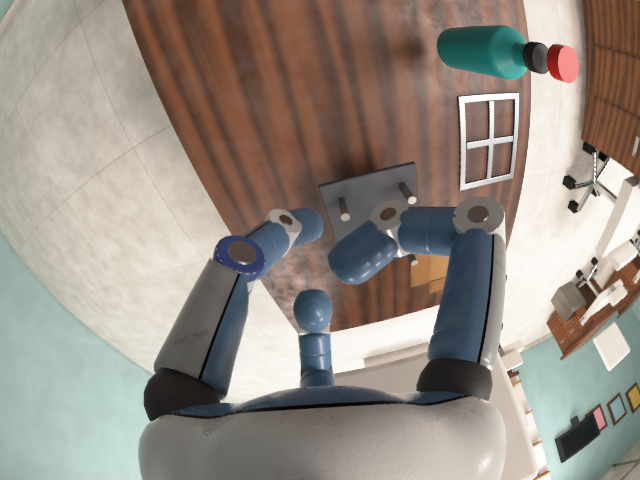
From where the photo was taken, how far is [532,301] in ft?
7.497

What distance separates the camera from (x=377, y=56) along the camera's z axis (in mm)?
285

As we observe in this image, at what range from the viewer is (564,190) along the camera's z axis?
129.6 cm

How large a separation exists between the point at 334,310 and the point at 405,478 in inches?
25.22

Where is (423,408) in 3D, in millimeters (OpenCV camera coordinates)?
(17, 27, 33)

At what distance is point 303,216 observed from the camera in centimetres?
12.0

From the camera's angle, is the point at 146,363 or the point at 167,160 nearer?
the point at 167,160

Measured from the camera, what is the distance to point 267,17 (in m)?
0.241

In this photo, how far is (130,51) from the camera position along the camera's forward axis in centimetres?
68.7

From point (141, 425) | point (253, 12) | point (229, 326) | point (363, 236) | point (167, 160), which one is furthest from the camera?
point (141, 425)

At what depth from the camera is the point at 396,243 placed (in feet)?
0.300

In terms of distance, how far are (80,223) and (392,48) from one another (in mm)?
1996

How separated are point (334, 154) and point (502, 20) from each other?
1.252 ft

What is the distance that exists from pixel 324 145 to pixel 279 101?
0.314 ft

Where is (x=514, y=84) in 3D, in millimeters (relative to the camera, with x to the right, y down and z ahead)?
(338, -270, 294)

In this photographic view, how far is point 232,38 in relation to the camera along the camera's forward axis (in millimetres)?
254

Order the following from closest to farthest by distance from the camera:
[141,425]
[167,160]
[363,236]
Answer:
[363,236], [167,160], [141,425]

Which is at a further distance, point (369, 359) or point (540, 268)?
point (540, 268)

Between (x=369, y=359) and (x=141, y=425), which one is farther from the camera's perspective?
(x=141, y=425)

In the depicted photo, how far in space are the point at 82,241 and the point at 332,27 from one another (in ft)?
6.816

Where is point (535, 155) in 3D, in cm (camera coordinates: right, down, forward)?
(134.1, -52.6, 113.0)

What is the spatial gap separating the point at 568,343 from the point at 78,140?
17.836 feet

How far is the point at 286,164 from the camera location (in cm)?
38.6
